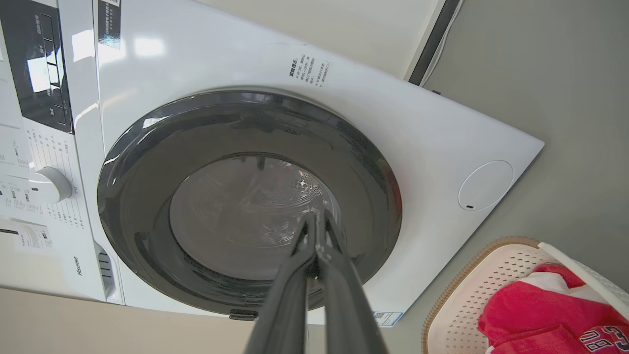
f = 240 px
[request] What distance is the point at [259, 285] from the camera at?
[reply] About 491 millimetres.
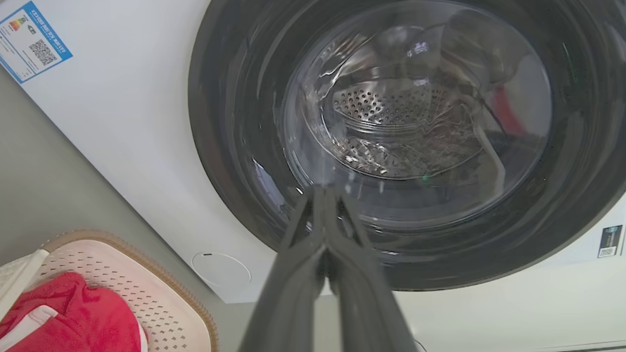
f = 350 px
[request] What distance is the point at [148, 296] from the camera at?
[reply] About 445 millimetres.
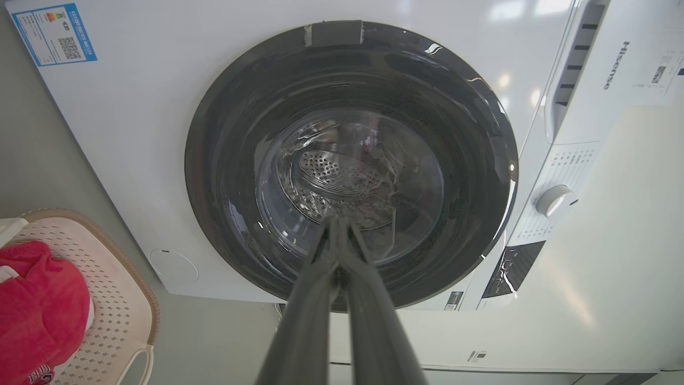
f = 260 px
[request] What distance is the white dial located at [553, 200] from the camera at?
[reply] About 349 millimetres.
